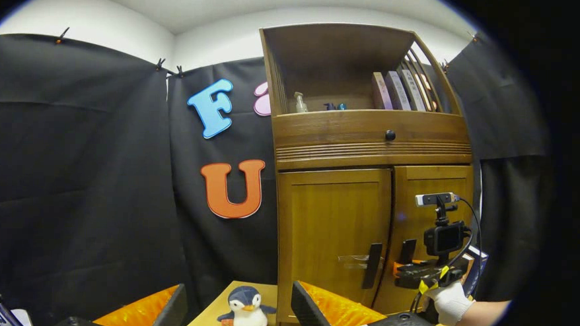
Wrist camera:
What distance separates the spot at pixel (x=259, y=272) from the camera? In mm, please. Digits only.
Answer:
923
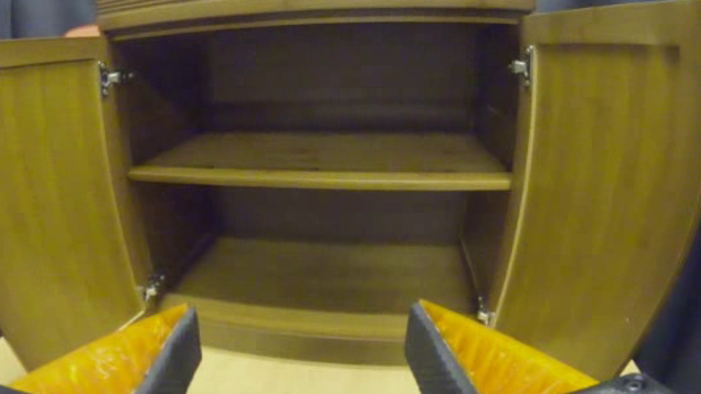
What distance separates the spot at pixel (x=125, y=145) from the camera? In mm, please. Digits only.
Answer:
546
